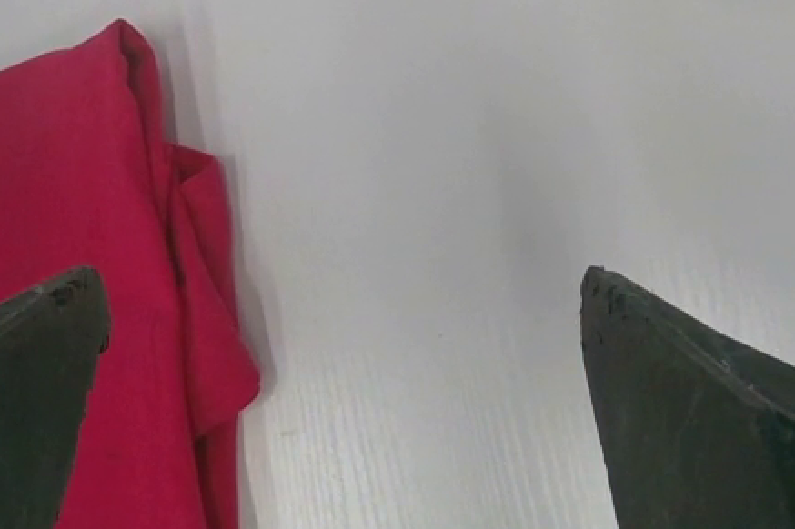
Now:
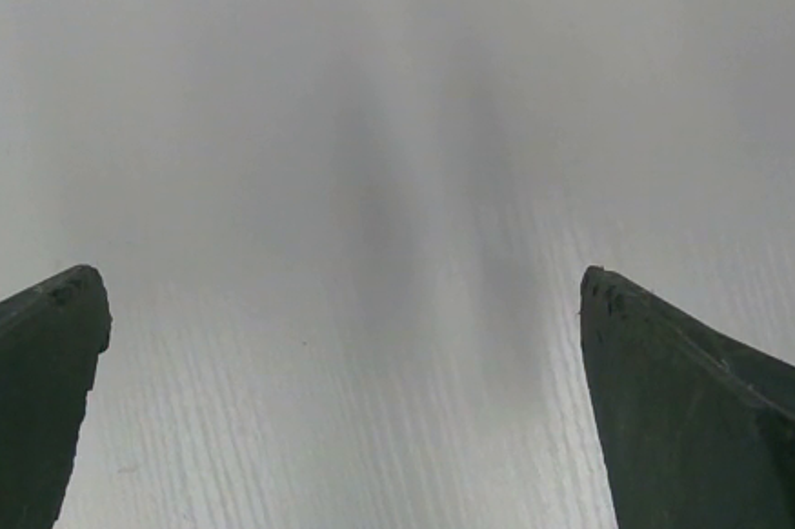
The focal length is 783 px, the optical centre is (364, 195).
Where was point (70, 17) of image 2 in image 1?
[260, 61]
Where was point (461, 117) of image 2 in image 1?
[583, 147]
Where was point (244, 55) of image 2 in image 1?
[400, 93]
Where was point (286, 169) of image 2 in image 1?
[431, 188]
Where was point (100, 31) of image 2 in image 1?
[284, 73]
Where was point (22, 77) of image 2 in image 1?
[221, 108]
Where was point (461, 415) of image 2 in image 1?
[576, 405]
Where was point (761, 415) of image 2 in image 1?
on the gripper
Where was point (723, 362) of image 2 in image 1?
on the gripper
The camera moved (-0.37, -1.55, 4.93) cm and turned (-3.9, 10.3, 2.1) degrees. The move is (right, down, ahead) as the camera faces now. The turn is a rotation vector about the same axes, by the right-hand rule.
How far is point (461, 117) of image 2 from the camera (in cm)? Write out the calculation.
Same point in image 1: (583, 147)
Lens distortion: small
Without the rotation = (583, 147) rotated by (3.9, -10.3, -2.1) degrees = (435, 90)
Disparity in y = 90 - 117 = -27 px
Pixels from centre = 90 - 195 = -105 px
Depth = (focal length * move down - pixels from centre * move ahead) / disparity = (783 * (-1.55) - (-105) * 4.93) / (-27) = (-1213.65 - (-517.65)) / (-27) = -696 / (-27) = 25.8 cm
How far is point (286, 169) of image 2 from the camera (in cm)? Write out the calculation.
Same point in image 1: (431, 188)
Lens distortion: small
Without the rotation = (431, 188) rotated by (3.9, -10.3, -2.1) degrees = (289, 135)
Disparity in y = 135 - 169 = -34 px
Pixels from centre = 135 - 195 = -60 px
Depth = (focal length * move down - pixels from centre * move ahead) / disparity = (783 * (-1.55) - (-60) * 4.93) / (-34) = (-1213.65 - (-295.8)) / (-34) = -917.85 / (-34) = 27.0 cm
